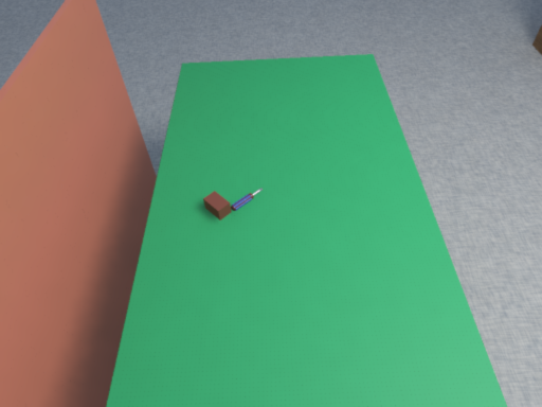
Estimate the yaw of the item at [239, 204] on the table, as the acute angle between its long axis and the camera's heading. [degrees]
50
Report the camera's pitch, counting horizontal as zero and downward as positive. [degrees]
49
